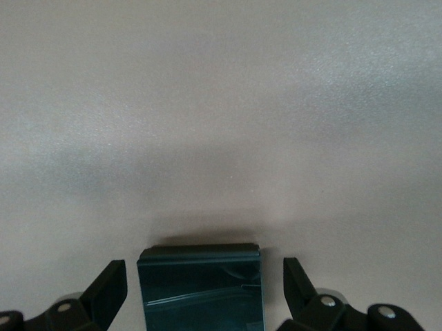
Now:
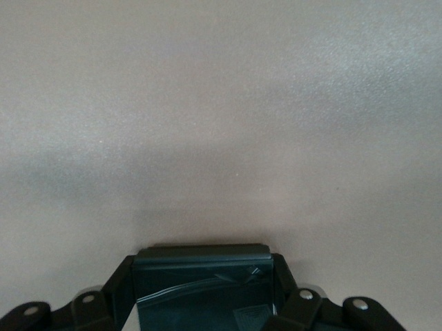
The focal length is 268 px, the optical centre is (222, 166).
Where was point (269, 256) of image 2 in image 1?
[257, 253]
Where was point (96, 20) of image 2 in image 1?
[107, 35]
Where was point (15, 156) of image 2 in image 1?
[32, 155]
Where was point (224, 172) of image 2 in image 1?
[219, 174]
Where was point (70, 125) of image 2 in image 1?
[82, 129]
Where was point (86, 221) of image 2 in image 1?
[94, 216]
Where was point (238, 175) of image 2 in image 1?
[232, 177]
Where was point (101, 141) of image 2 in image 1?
[109, 144]
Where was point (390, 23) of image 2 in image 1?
[372, 43]
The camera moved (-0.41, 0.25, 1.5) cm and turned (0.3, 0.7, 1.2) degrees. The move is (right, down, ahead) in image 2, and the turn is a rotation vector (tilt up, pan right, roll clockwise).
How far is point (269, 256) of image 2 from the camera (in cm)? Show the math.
Same point in image 1: (257, 253)
Lens distortion: small
With the camera's turn undone = (257, 253) rotated by (-0.3, -0.7, -1.2) degrees = (256, 254)
Shift in x = 256 - 269 = -13 px
Pixels from centre = 256 - 222 = 34 px
Depth = (focal length × move right - pixels from centre × move ahead) / shift = (268 × (-0.41) - 34 × 1.5) / (-13) = (-109.88 - 51) / (-13) = -160.88 / (-13) = 12.4 cm
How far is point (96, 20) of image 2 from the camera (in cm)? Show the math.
Same point in image 1: (107, 35)
Lens distortion: small
With the camera's turn undone = (107, 35) rotated by (-0.3, -0.7, -1.2) degrees = (101, 39)
Shift in y = 39 - 20 = 19 px
Pixels from centre = 39 - 166 = -127 px
Depth = (focal length × move down - pixels from centre × move ahead) / shift = (268 × 0.25 - (-127) × 1.5) / 19 = (67 - (-190.5)) / 19 = 257.5 / 19 = 13.6 cm
